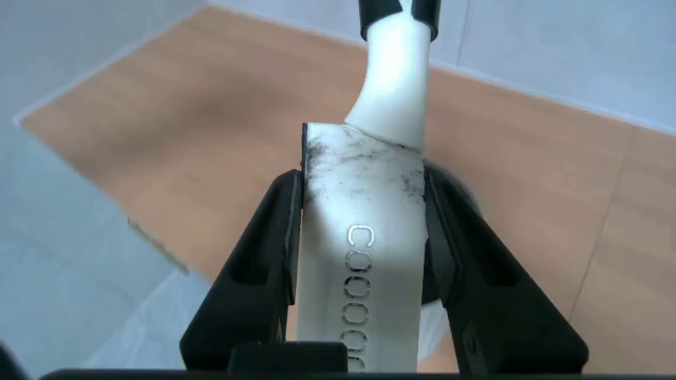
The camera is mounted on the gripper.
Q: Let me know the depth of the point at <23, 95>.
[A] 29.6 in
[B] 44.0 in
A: [A]
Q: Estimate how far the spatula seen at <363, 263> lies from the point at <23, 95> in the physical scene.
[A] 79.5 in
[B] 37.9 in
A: [B]
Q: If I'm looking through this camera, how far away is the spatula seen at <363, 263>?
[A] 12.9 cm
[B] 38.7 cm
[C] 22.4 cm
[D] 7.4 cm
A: [A]
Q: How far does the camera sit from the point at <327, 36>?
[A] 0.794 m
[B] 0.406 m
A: [A]
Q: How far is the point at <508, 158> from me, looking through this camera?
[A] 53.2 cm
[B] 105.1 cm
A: [A]
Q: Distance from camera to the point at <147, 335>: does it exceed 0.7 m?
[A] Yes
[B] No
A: [A]
